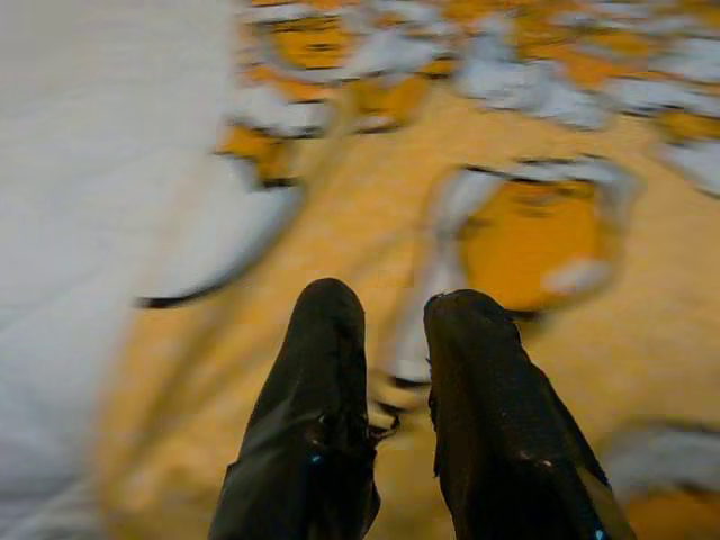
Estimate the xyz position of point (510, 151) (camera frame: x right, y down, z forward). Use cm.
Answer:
(12.9, -9.8, 39.1)

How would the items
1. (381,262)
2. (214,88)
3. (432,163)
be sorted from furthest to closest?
(214,88)
(432,163)
(381,262)

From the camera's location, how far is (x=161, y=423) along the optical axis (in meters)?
0.244

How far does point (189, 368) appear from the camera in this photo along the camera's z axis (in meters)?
0.253

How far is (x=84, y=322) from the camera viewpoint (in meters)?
0.276

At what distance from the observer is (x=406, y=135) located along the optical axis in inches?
15.27

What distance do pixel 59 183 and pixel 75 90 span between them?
0.142 meters

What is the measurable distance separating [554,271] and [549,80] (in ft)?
0.965

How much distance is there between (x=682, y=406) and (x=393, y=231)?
0.213 metres

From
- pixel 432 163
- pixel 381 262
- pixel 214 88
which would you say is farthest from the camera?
pixel 214 88

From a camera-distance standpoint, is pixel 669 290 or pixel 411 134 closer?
pixel 669 290

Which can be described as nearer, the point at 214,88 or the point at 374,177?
the point at 374,177

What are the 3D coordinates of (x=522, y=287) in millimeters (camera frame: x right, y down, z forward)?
(107, 14, 300)

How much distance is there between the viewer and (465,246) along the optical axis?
0.312 meters

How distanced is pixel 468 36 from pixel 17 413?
56.8 cm

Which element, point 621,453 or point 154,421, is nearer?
point 154,421

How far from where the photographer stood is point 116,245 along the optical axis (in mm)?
308

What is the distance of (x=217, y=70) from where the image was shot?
48.0 centimetres

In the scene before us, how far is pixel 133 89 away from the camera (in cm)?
43.9

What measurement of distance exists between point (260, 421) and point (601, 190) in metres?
0.379

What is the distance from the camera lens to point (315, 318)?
0.266ft

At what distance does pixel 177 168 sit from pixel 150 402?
0.646ft

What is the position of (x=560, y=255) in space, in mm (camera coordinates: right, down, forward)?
(140, -7, 318)
